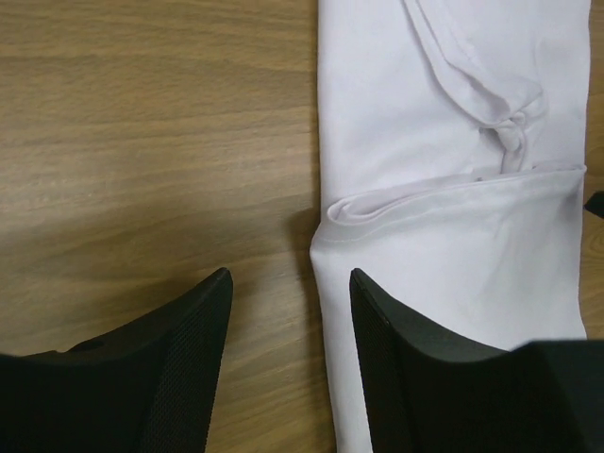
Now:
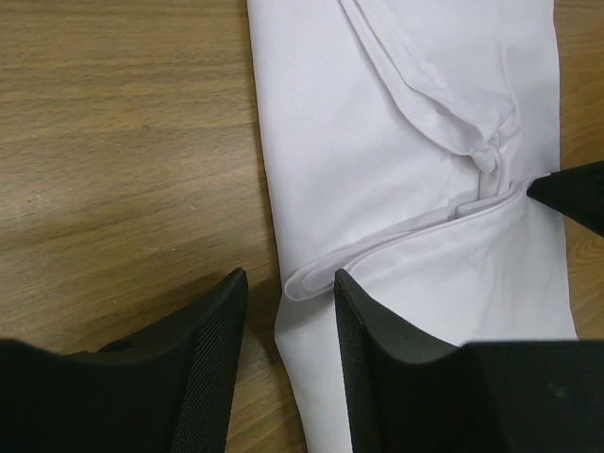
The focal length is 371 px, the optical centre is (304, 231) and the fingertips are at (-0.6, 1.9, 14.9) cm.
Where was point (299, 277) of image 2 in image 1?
[338, 206]
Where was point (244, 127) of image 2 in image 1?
[304, 74]
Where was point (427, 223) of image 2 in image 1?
[452, 182]
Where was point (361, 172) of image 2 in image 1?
[399, 127]
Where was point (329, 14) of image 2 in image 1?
out of view
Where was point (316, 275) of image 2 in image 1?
[350, 206]
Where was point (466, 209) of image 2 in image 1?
[489, 178]
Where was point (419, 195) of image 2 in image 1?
[448, 157]
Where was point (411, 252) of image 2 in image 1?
[437, 203]
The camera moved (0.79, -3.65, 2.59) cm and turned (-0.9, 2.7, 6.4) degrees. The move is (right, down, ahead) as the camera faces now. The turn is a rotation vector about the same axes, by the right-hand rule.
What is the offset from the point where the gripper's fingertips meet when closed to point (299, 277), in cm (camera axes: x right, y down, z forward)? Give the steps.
Same point in image 1: (338, 206)
Lens distortion: small
With the camera's turn undone = (338, 206) rotated by (0.9, -2.7, -6.4) degrees = (317, 198)
Shift in y = 198 - 277 = -79 px
Pixels from centre = 198 - 231 = -33 px
Depth = (focal length · move down - pixels from centre · move ahead) / shift = (371 · (-3.65) - (-33) · 2.59) / (-79) = (-1354.15 - (-85.47)) / (-79) = -1268.68 / (-79) = 16.1 cm
Right of the camera = (x - centre x) · depth / focal length = (299 - 304) · 16.1 / 371 = -0.2 cm
Down from the camera = (y - centre y) · depth / focal length = (277 - 231) · 16.1 / 371 = 2.0 cm
Offset = (right, down, depth) - fingertips = (-0.2, 2.0, 16.1) - (-0.6, 1.9, 14.9) = (0.4, 0.1, 1.2) cm
Between the fingers? maybe
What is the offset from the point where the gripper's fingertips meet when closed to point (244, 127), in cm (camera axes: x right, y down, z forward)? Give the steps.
Same point in image 1: (304, 74)
Lens distortion: small
With the camera's turn undone = (304, 74) rotated by (0.9, -2.7, -6.4) degrees = (268, 69)
Shift in y = 69 - 127 = -58 px
Pixels from centre = 69 - 231 = -162 px
Depth = (focal length · move down - pixels from centre · move ahead) / shift = (371 · (-3.65) - (-162) · 2.59) / (-58) = (-1354.15 - (-419.58)) / (-58) = -934.57 / (-58) = 16.1 cm
Right of the camera = (x - centre x) · depth / focal length = (244 - 304) · 16.1 / 371 = -2.6 cm
Down from the camera = (y - centre y) · depth / focal length = (127 - 231) · 16.1 / 371 = -4.5 cm
Offset = (right, down, depth) - fingertips = (-2.6, -4.5, 16.1) - (-0.6, 1.9, 14.9) = (-2.0, -6.4, 1.2) cm
Between the fingers? no
